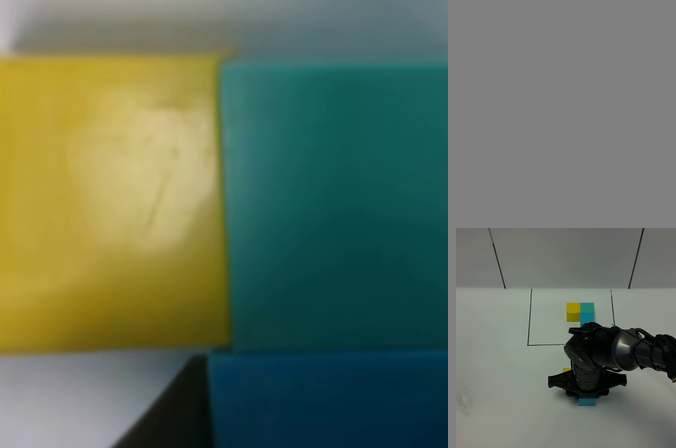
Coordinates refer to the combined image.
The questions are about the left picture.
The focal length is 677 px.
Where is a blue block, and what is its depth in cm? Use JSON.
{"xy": [350, 415], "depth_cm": 10.1}
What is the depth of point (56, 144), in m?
0.086
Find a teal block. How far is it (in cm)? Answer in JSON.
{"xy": [373, 202], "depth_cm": 9.1}
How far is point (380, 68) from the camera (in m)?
0.086
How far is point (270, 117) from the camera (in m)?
0.087
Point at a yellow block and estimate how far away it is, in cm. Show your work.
Position in the image: (90, 202)
Opposite edges: (87, 57), (91, 350)
Size in pixels = √((91 − 87)² + (350 − 57)²) = 293 px
Physical size ≈ 3.9 cm
Distance from the camera = focal length × physical size / size in pixels = 677 × 3.9 / 293 = 9.0 cm
